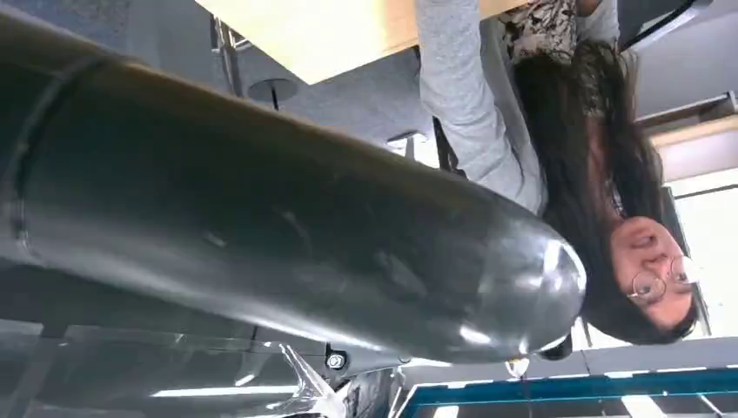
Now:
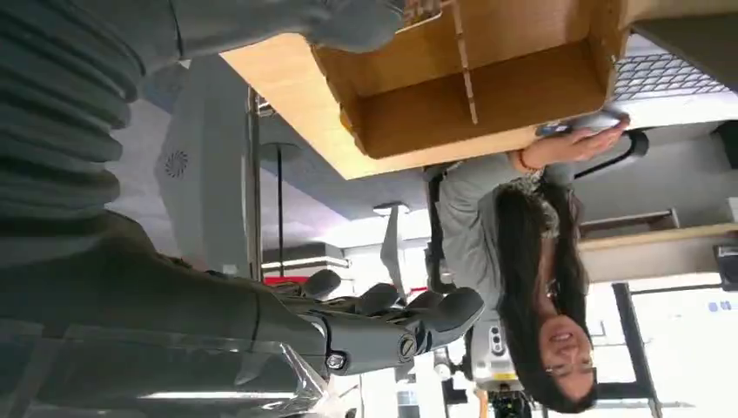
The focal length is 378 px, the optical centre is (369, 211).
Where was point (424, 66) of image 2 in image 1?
out of view
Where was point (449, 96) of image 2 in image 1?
out of view
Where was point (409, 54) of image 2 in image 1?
out of view
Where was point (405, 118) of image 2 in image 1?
out of view
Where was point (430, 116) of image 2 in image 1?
out of view
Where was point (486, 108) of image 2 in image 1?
out of view
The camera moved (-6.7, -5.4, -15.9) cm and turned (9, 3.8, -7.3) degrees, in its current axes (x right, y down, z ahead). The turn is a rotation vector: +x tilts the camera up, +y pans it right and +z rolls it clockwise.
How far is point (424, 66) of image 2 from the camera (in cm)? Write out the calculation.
Match in image 1: out of view, so can't triangulate
Estimated depth ≈ 32.1 cm
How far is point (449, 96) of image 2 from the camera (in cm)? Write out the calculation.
Match in image 1: out of view, so can't triangulate
Estimated depth ≈ 32.3 cm
